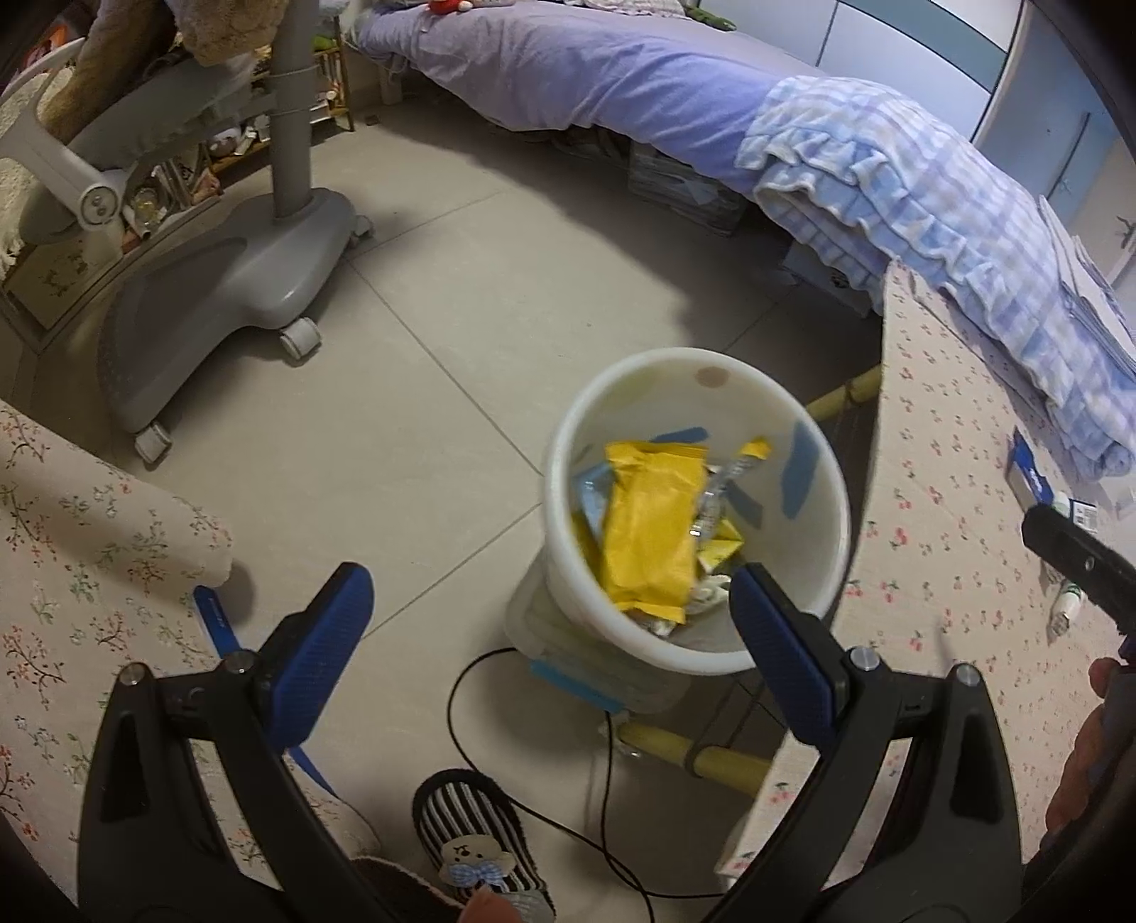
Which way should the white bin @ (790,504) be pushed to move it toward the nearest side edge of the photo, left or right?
Right
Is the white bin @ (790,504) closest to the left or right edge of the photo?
Right
